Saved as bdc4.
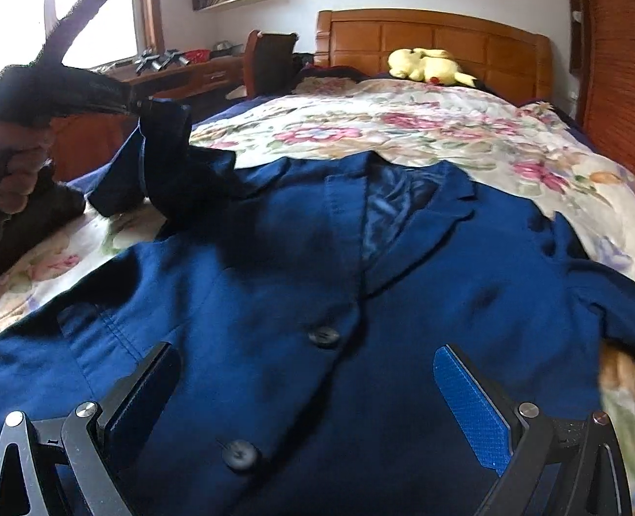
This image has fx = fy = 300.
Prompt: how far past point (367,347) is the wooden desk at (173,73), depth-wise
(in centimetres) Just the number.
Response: 96.8

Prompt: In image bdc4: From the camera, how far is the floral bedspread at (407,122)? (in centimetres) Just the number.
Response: 76.9

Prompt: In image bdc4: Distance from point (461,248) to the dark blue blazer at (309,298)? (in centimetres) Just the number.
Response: 15.1

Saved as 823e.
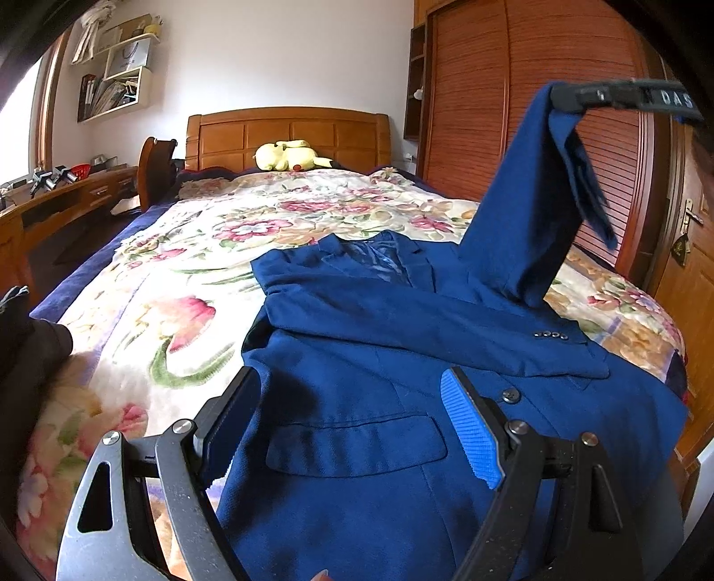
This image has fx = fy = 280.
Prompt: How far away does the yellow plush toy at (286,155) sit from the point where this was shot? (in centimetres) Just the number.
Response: 134.9

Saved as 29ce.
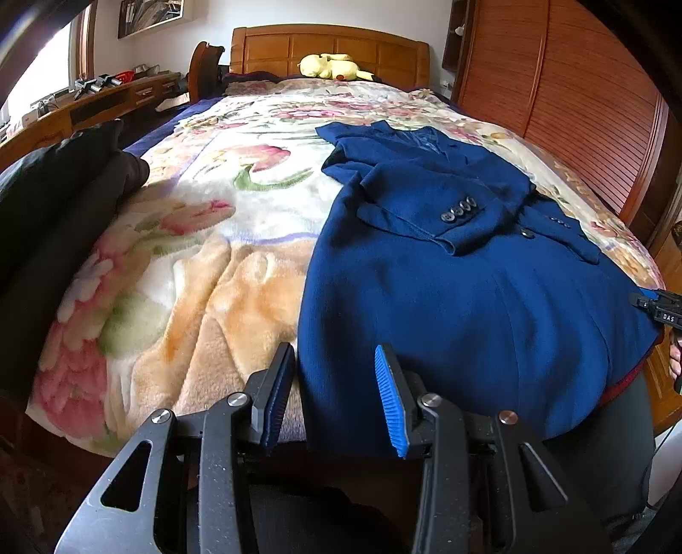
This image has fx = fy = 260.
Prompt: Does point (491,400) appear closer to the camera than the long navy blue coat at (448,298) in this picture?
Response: Yes.

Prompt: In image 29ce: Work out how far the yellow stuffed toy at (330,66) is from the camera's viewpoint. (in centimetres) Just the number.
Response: 113.1

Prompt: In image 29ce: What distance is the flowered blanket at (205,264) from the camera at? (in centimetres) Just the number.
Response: 16.0

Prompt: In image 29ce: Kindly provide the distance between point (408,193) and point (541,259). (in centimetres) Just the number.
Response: 14.9

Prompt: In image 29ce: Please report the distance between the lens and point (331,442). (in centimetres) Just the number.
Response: 9.0

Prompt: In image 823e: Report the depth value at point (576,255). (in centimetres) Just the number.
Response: 55.6

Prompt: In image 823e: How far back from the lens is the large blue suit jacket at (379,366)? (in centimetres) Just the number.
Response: 24.2

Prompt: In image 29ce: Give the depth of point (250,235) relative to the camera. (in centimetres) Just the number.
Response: 19.7

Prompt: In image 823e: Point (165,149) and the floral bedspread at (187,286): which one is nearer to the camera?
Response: floral bedspread at (187,286)

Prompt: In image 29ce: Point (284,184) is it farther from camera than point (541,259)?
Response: Yes.

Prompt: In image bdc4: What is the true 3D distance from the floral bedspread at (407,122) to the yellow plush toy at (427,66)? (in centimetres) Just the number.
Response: 71.7

